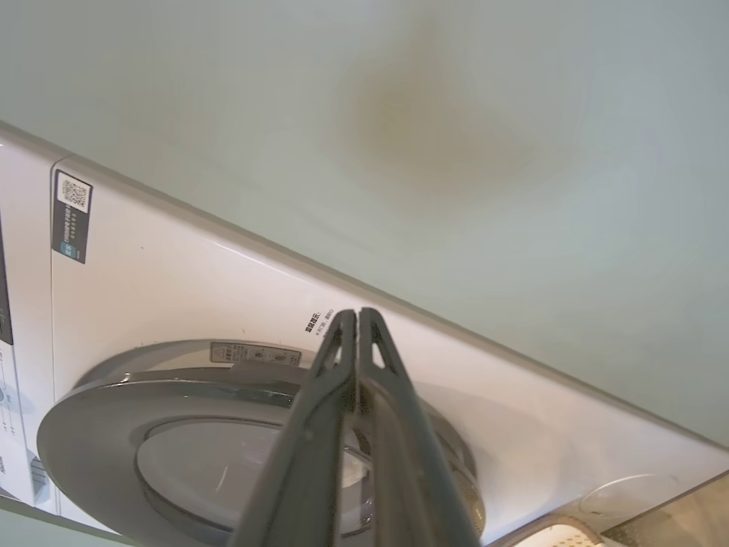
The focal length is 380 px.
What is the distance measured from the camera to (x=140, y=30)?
17.9 centimetres

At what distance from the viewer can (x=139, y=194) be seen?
0.744 feet

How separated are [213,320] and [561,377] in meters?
0.283

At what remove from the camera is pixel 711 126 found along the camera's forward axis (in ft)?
0.626

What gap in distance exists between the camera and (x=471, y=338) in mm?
285

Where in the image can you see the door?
(103, 410)

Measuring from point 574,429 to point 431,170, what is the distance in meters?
0.289

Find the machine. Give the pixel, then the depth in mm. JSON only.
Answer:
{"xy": [180, 288], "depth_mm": 269}

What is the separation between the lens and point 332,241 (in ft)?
0.791

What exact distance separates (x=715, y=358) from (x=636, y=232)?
15.3cm

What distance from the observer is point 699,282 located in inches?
9.67

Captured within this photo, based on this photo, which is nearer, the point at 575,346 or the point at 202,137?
the point at 202,137

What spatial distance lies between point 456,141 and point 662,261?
0.161m

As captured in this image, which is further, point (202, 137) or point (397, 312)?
point (397, 312)

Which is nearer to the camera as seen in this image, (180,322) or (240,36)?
(240,36)

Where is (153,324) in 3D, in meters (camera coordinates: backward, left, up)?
(-0.291, 0.168, -0.040)

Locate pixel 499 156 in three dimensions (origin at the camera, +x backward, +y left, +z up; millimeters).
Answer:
(-206, -75, 65)

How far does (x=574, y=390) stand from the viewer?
31.2cm

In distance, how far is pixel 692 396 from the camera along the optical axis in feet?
1.021
